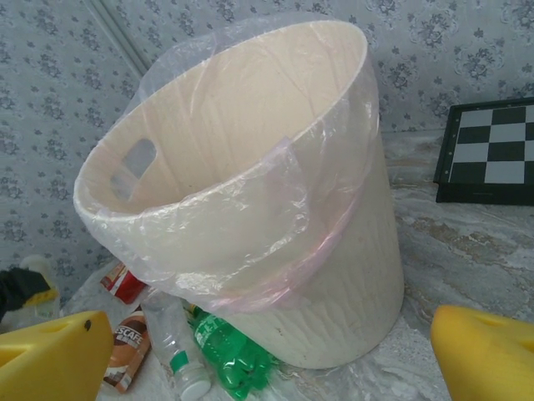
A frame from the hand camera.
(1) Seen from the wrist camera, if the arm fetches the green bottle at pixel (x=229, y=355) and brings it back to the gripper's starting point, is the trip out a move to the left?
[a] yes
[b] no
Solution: [a]
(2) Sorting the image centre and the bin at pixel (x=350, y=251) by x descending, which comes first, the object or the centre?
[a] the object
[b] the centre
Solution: [a]
